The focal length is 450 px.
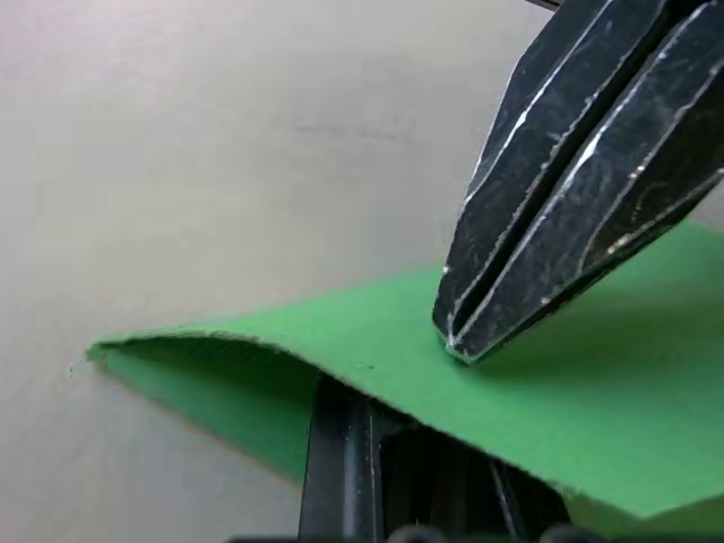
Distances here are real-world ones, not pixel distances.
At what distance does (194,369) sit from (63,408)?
0.085 feet

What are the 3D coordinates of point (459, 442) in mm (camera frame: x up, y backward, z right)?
(-23, -60, 13)

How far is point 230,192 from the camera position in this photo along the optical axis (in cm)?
11.9

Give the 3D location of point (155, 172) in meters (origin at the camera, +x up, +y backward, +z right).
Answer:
(0.027, -0.121, -0.056)

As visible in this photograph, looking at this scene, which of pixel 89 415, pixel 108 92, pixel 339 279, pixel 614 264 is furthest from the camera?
pixel 108 92

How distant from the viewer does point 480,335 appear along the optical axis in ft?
0.226

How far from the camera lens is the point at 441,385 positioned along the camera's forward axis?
0.067 meters

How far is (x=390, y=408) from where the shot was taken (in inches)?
2.47

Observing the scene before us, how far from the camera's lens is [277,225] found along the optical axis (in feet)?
0.373

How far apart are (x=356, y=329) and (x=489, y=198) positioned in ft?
0.104

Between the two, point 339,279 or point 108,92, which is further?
point 108,92

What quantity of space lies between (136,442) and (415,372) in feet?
0.179

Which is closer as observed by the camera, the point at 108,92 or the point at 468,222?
the point at 468,222

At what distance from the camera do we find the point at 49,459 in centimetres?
8.0

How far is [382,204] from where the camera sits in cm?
12.1

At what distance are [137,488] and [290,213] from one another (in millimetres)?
69

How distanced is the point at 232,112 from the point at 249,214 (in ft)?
0.138

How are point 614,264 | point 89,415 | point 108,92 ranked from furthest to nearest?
point 108,92 > point 89,415 > point 614,264

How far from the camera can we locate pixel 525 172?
2.60 inches

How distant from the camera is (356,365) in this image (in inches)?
2.65

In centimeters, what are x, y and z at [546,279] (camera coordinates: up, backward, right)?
(-0.1, -6.2, 2.6)

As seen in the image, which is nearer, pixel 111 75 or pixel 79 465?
pixel 79 465

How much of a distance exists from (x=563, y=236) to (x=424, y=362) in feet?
0.094
